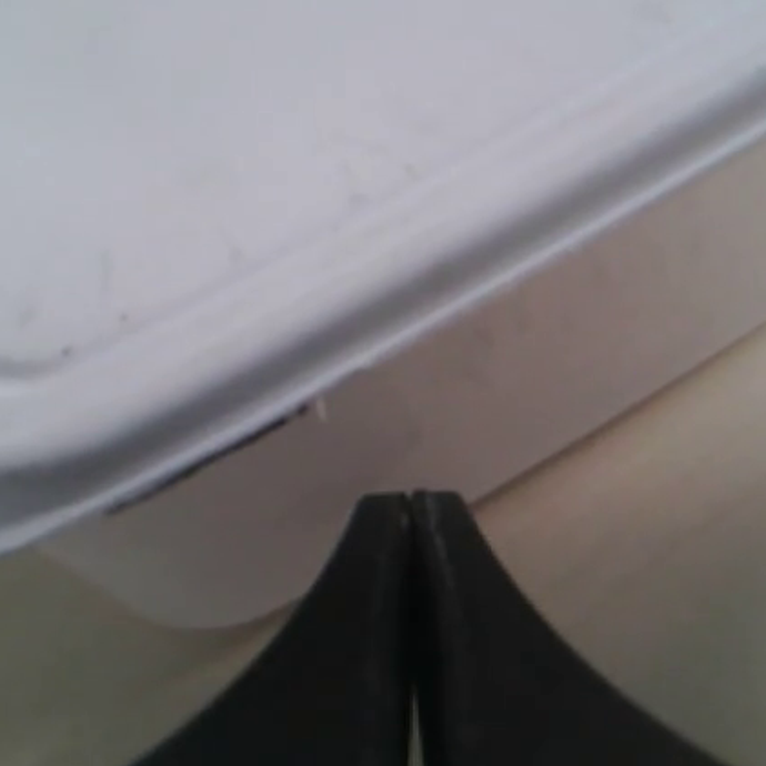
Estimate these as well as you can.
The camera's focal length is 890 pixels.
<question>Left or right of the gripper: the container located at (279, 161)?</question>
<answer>left</answer>
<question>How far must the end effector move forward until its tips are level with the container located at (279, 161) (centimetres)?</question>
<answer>0.8</answer>
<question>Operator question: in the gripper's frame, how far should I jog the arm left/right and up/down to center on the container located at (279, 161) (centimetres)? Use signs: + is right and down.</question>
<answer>(-1.6, -5.2)</answer>
